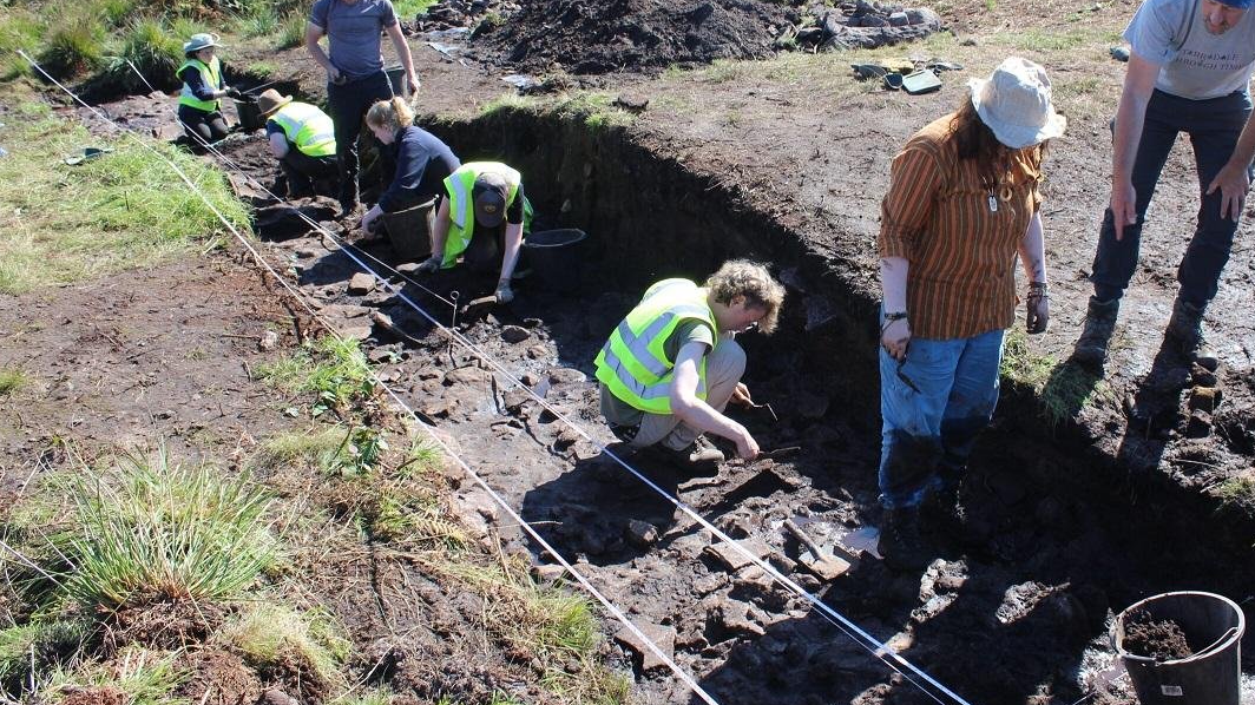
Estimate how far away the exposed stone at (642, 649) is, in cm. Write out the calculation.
Edges: (614, 634), (676, 634)
True span ≈ 25.8 cm
Span in pixels = 676 − 614 = 62 px
Focal length ≈ 1000 px
Depth = focal length × true span ÷ span in pixels = 1000 × 25.8 ÷ 62 = 416.1 cm
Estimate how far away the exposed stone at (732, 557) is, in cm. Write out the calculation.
Edges: (706, 552), (768, 548)
True span ≈ 29.3 cm
Span in pixels = √((768 − 706)² + (552 − 548)²) = 62 px
Depth = focal length × true span ÷ span in pixels = 1000 × 29.3 ÷ 62 = 472.6 cm
